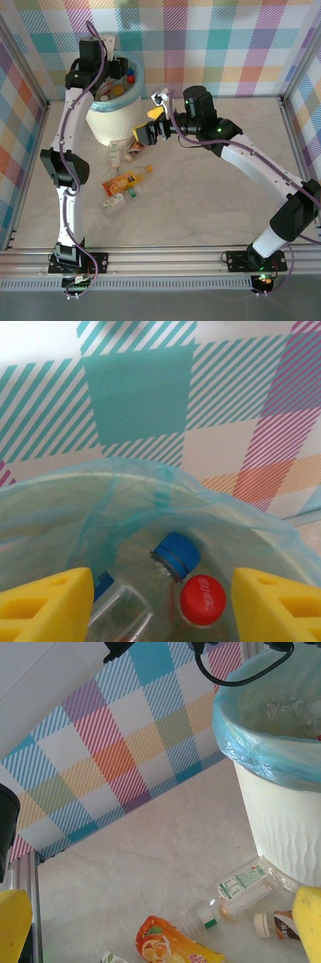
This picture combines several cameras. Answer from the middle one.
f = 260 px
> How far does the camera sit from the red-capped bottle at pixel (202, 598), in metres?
Measured from the camera, the red-capped bottle at pixel (202, 598) is 0.172 m away.
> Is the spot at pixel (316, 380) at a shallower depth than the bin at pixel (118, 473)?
No
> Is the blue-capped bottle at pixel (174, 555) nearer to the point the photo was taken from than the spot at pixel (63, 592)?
No
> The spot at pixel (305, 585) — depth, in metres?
From the lens, the spot at pixel (305, 585) is about 0.074 m away.
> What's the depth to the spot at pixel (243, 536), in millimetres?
Looking through the camera, the spot at pixel (243, 536) is about 147 mm away.
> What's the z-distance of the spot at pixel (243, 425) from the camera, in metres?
The distance between the lens and the spot at pixel (243, 425) is 0.291 m.
